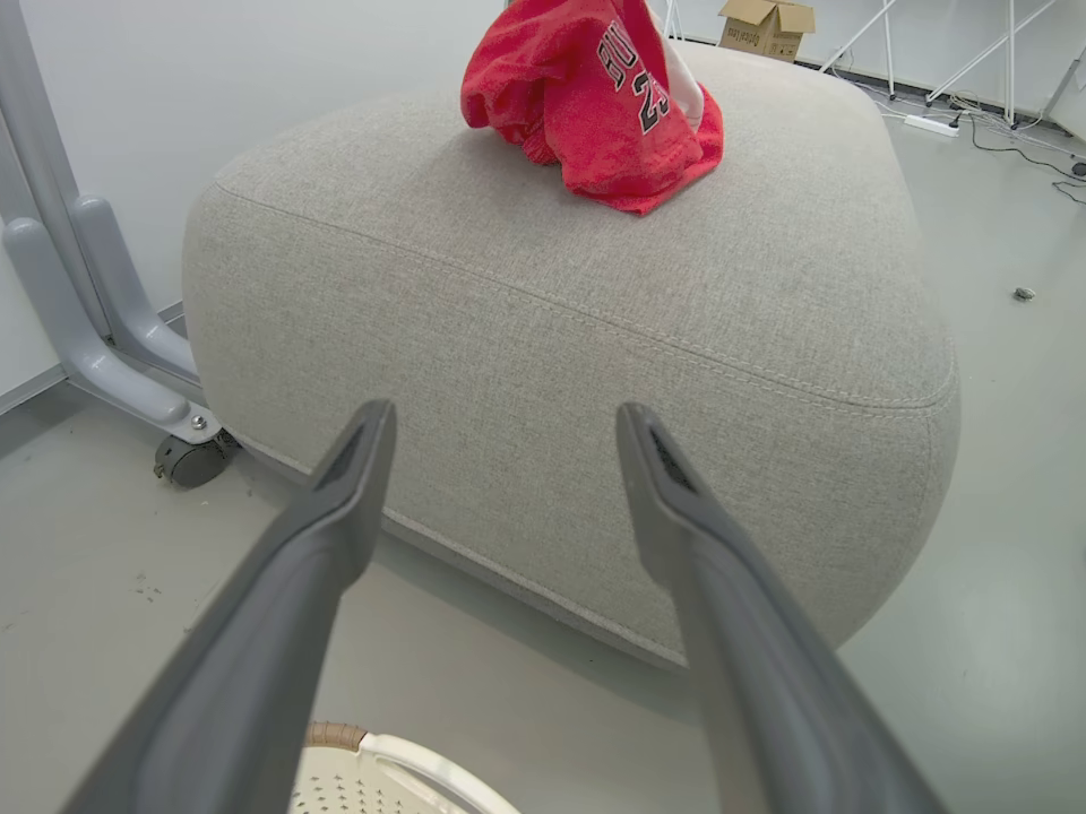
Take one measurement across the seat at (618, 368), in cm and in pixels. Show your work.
True span ≈ 51.7 cm
Edges: (235, 434), (940, 314)
Apparent span = √((940 - 235)² + (434 - 314)²) = 715 px
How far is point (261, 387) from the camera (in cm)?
42.4
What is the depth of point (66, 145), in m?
0.519
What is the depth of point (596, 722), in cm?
44.3
